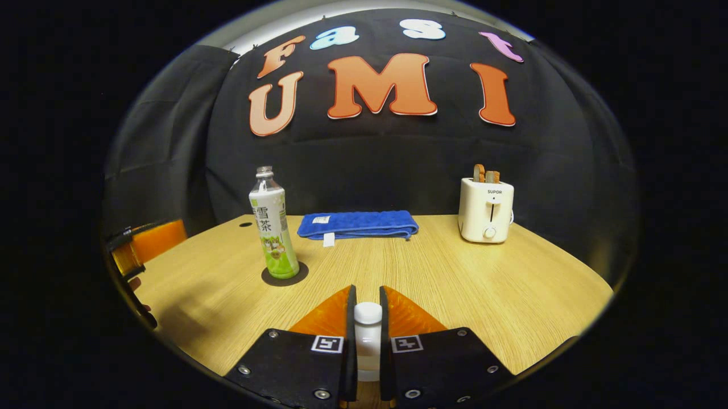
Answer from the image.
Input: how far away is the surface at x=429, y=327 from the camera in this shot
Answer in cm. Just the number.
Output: 8.0
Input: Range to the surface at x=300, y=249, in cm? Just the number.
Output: 42.1
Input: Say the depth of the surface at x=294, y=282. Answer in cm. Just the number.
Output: 27.5
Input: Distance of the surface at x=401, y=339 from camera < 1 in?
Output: no
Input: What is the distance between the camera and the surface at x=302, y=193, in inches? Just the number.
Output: 27.2
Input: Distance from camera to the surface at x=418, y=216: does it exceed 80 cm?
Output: no
